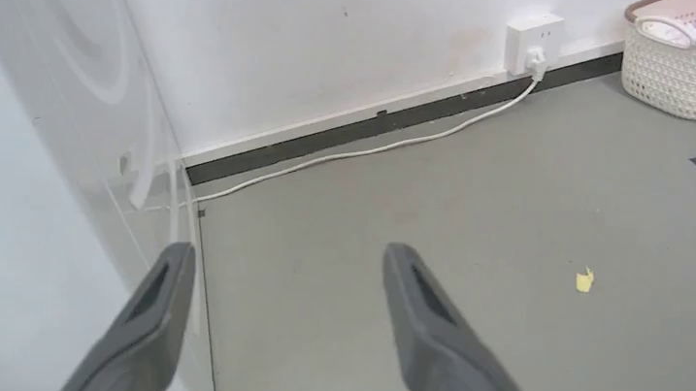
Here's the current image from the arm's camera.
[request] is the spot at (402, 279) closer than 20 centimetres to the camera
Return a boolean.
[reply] true
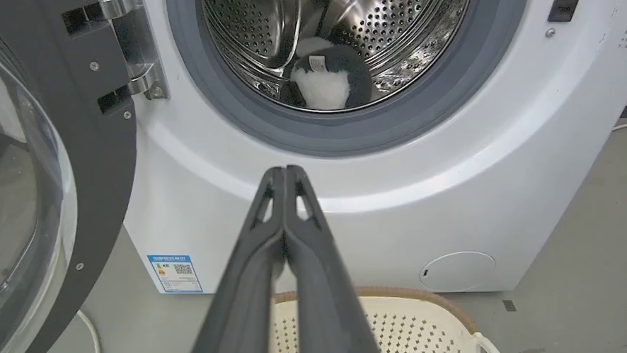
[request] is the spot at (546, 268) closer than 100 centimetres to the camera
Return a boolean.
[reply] true
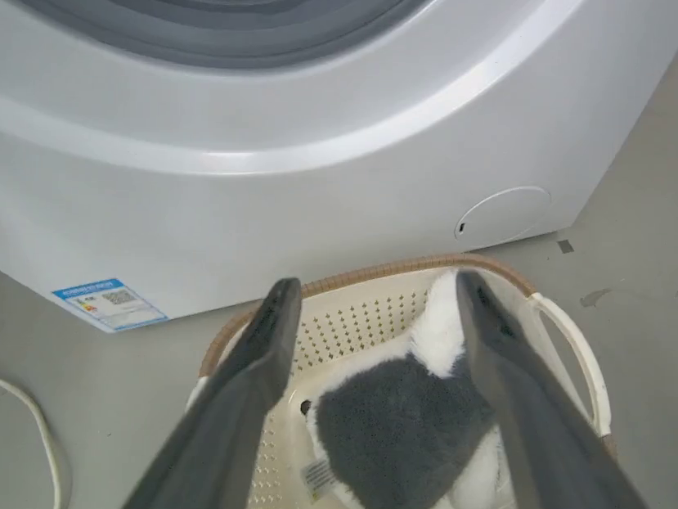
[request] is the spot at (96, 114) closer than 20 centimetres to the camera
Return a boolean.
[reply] false
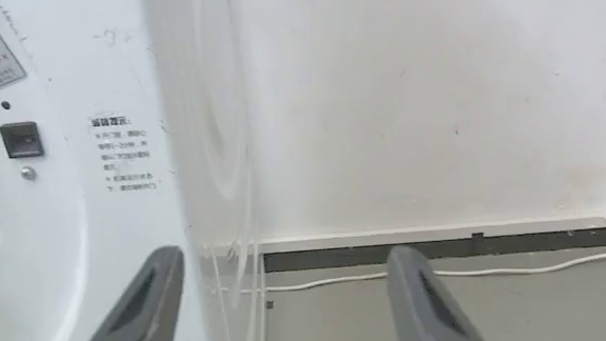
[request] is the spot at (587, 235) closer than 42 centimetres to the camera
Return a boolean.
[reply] false
